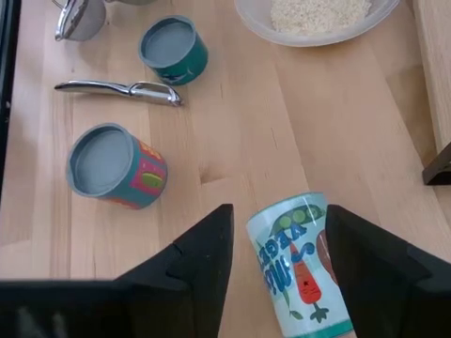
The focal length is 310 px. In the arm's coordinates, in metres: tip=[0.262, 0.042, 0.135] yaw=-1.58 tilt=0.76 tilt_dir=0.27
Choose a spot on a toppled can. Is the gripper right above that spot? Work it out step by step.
Toppled can: at (298, 266)
Where the gripper would land: (307, 247)
Error right in the picture ≈ -0.006 m
Error up in the picture ≈ -0.011 m
Picture right, in the arm's axes = (cos(yaw), sin(yaw)) = (cos(-1.58), sin(-1.58)) = (-0.009, -1.000)
Picture up, in the arm's axes = (-sin(yaw), cos(yaw)) = (1.000, -0.009)
Move = error right * picture right + error up * picture up = -0.006 * (-0.009, -1.000) + (-0.011) * (1.000, -0.009) = (-0.011, 0.006) m
Target = tip + move = (0.262, 0.042) + (-0.011, 0.006) = (0.251, 0.048) m
Length of the move = sqrt((-0.011)^2 + 0.006^2) = 0.013 m
Lined up (within 0.02 m)? 0.013 < 0.02, so yes
